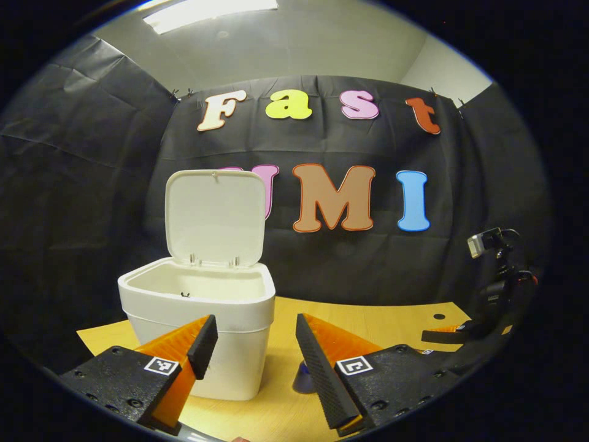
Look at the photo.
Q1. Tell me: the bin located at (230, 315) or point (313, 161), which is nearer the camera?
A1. bin located at (230, 315)

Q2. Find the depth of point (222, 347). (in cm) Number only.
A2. 16.9

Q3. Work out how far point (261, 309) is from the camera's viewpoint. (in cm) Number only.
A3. 18.4

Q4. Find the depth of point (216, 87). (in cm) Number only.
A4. 83.0

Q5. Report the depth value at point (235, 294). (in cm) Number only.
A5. 34.2

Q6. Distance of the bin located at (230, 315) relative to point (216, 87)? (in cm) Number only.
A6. 127.5

